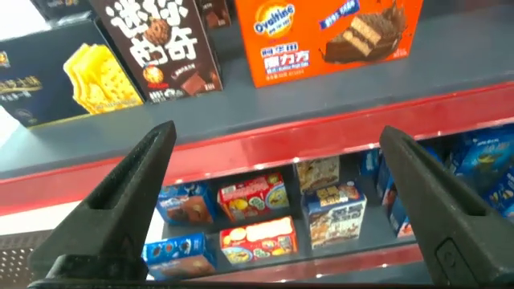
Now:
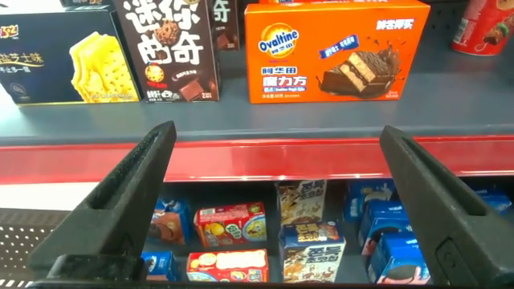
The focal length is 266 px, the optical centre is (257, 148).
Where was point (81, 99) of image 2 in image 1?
[86, 111]
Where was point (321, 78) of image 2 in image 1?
[324, 49]
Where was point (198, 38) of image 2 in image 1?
[190, 31]
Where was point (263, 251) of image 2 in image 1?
[289, 218]
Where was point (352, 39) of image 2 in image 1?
[352, 3]
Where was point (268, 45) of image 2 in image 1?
[264, 25]
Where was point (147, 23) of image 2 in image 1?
[134, 26]
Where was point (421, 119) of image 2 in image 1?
[433, 75]
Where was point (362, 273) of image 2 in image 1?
[385, 222]
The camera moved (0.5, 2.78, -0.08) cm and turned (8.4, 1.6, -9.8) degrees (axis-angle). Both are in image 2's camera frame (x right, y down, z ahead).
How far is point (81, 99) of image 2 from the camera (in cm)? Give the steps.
Match in image 1: (86, 111)
Lens distortion: small
With the camera's turn undone = (86, 111) rotated by (-8.4, -1.6, 9.8) degrees = (84, 121)
Disparity in y = 121 - 99 = 22 px
Pixels from centre = 121 - 148 = -27 px
Depth = (focal length × move down - pixels from centre × move ahead) / disparity = (266 × 2.78 - (-27) × (-0.08)) / 22 = (739.48 - 2.16) / 22 = 737.32 / 22 = 33.5 cm
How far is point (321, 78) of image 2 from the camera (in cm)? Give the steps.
Match in image 1: (324, 49)
Lens distortion: small
With the camera's turn undone = (324, 49) rotated by (-8.4, -1.6, 9.8) degrees = (326, 103)
Disparity in y = 103 - 78 = 25 px
Pixels from centre = 103 - 148 = -45 px
Depth = (focal length × move down - pixels from centre × move ahead) / disparity = (266 × 2.78 - (-45) × (-0.08)) / 25 = (739.48 - 3.6) / 25 = 735.88 / 25 = 29.4 cm
